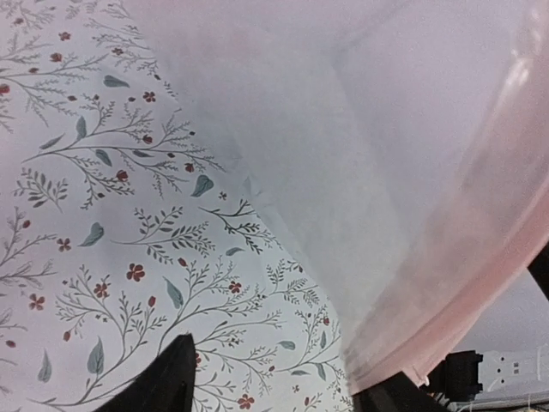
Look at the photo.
the spot at pixel column 298, row 290 range from camera: 34.7 cm
the spot at pixel column 71, row 251 range from camera: 20.3 cm
the spot at pixel column 33, row 88 range from camera: 21.6 cm
the spot at pixel column 29, row 120 range from camera: 20.6 cm
the spot at pixel column 138, row 369 range from camera: 20.2 cm
the spot at pixel column 273, row 240 range from camera: 35.1 cm
true distance the spot at pixel column 29, row 120 to the spot at pixel column 80, row 29: 15.2 cm
